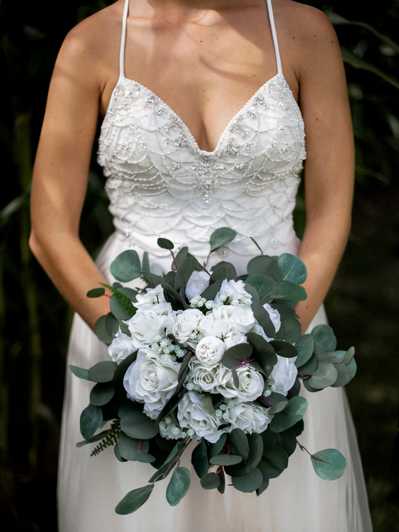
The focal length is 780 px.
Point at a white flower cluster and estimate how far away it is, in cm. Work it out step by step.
Pixel: (202, 366)
Opposite edges: (135, 304), (266, 423)
Size in pixels = √((266 - 135)² + (423 - 304)²) = 177 px
Actual size ≈ 23.9 cm
Distance = focal length · actual size / size in pixels = 780 · 23.9 / 177 = 105.3 cm
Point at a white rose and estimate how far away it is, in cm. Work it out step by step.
Pixel: (151, 380)
Opposite edges: (149, 347), (153, 418)
Size in pixels = √((153 - 149)² + (418 - 347)²) = 71 px
Actual size ≈ 9.6 cm
Distance = focal length · actual size / size in pixels = 780 · 9.6 / 71 = 105.5 cm
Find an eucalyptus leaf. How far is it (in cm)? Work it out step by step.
Pixel: (200, 459)
Opposite edges: (200, 477), (201, 438)
Size in pixels = √((201 - 200)² + (477 - 438)²) = 39 px
Actual size ≈ 5.4 cm
Distance = focal length · actual size / size in pixels = 780 · 5.4 / 39 = 108.0 cm
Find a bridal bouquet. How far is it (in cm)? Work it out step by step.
Pixel: (208, 372)
Opposite edges: (78, 444), (327, 326)
Size in pixels = √((327 - 78)² + (444 - 326)²) = 276 px
Actual size ≈ 38.1 cm
Distance = focal length · actual size / size in pixels = 780 · 38.1 / 276 = 107.7 cm
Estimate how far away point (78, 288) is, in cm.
128.3
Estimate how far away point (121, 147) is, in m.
1.282
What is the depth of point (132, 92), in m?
1.268
